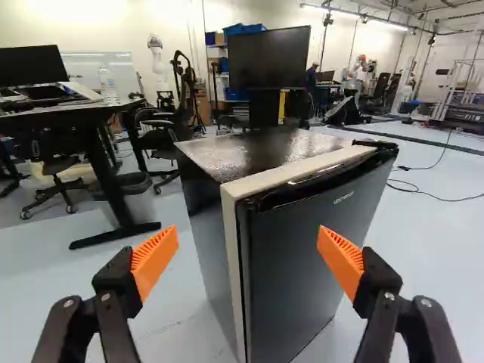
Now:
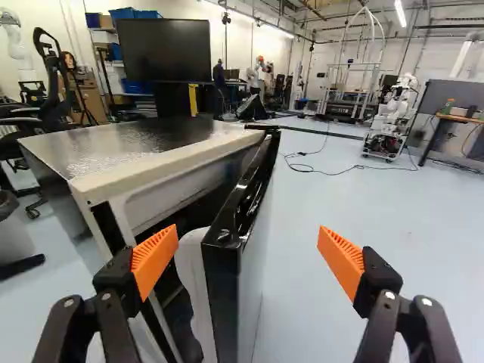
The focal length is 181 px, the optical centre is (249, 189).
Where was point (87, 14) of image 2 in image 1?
[206, 34]
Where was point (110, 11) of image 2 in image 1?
[223, 29]
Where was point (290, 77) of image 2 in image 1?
[398, 75]
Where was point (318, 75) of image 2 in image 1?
[437, 72]
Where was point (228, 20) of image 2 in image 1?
[330, 22]
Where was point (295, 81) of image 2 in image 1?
[403, 79]
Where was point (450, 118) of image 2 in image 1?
out of view
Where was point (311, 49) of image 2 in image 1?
[431, 42]
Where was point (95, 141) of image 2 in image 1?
[226, 150]
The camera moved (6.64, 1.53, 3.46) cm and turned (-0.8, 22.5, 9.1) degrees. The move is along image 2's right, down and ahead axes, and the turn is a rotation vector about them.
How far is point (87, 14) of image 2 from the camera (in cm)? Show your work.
Same point in image 1: (206, 34)
Lens distortion: too large to triangulate
Depth ≈ 263.6 cm
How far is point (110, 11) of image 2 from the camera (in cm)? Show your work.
Same point in image 1: (223, 29)
Lens distortion: too large to triangulate
Depth ≈ 270.4 cm
